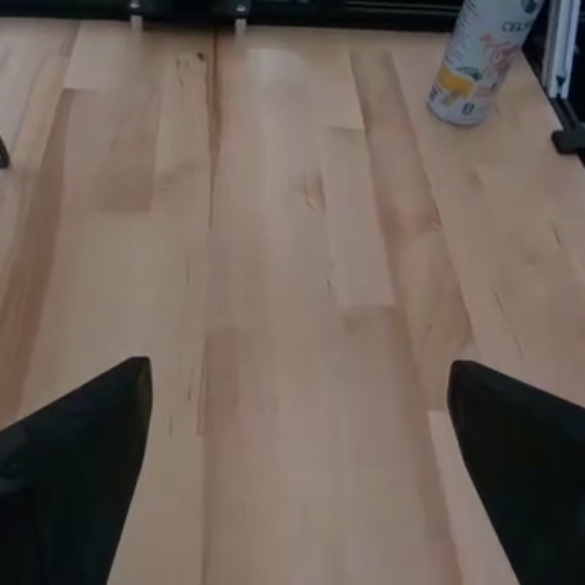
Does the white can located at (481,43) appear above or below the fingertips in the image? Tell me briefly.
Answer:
The white can located at (481,43) appears above the fingertips in the image.
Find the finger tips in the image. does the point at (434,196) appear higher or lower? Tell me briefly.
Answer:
The point at (434,196) is higher in the image.
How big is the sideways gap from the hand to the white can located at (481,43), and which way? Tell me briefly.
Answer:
Approximately 162 mm right.
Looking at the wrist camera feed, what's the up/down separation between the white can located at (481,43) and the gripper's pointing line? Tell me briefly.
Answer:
105 mm up relative to the gripper axis.
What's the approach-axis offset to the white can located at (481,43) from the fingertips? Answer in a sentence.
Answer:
I'd say 370 mm.
